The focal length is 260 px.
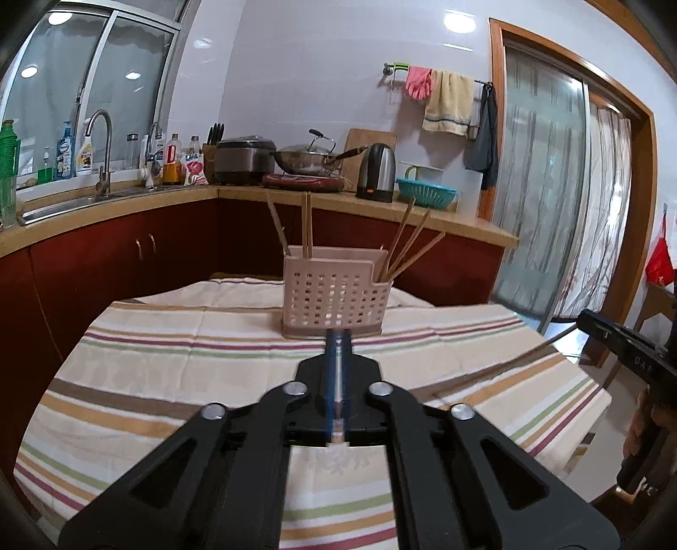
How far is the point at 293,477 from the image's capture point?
0.659ft

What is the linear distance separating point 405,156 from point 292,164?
1.952 feet

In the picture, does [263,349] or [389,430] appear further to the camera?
[263,349]

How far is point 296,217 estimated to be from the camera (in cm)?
89.9

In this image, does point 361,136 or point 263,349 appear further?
point 361,136

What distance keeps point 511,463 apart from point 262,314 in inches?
19.05

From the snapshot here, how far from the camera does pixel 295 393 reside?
0.08 meters

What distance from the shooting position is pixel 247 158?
1036 mm

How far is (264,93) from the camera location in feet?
4.29

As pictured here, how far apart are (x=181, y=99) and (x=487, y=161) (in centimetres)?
171.8

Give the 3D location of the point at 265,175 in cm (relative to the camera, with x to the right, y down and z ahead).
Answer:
(-31.8, -41.5, 103.1)

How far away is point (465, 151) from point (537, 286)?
1.06 meters

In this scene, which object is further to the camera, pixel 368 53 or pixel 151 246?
pixel 368 53

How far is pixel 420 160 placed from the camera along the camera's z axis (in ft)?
3.99

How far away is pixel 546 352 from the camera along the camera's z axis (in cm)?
44.1

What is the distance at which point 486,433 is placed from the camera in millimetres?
55

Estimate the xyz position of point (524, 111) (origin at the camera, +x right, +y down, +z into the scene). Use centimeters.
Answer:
(119.9, -104.7, 111.7)

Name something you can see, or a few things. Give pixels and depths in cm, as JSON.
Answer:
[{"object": "striped tablecloth", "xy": [177, 364], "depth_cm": 31.6}, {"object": "perforated utensil basket", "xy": [336, 298], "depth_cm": 41.7}, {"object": "chopstick", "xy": [306, 229], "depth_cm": 34.8}]
